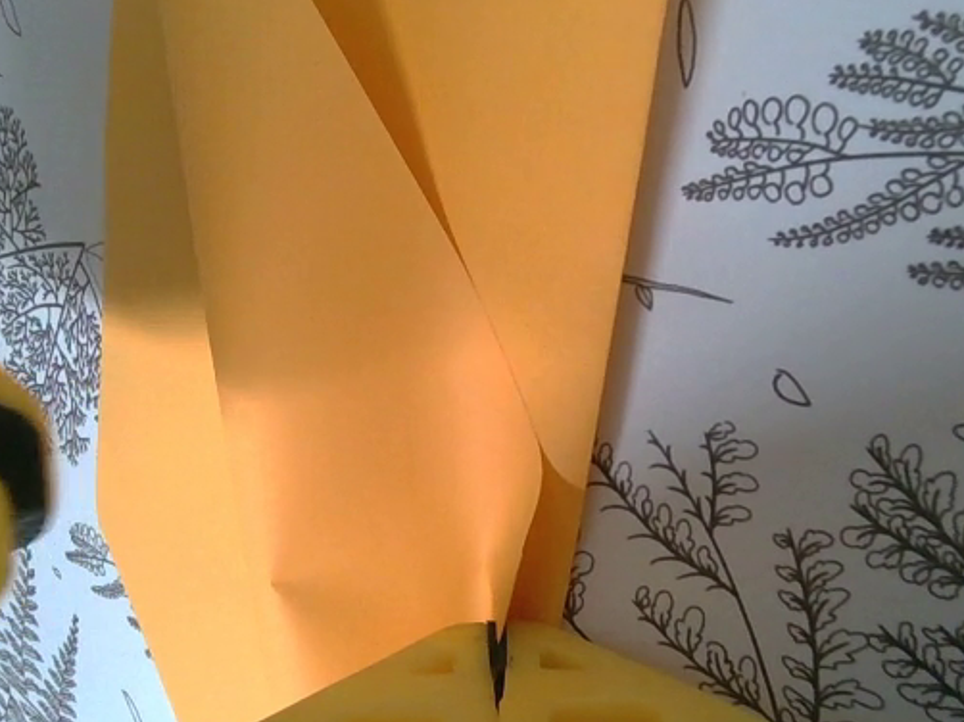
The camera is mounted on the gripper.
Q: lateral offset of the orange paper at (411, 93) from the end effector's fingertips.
left: 0.010 meters

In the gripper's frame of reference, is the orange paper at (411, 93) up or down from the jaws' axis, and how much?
up: 0.065 meters

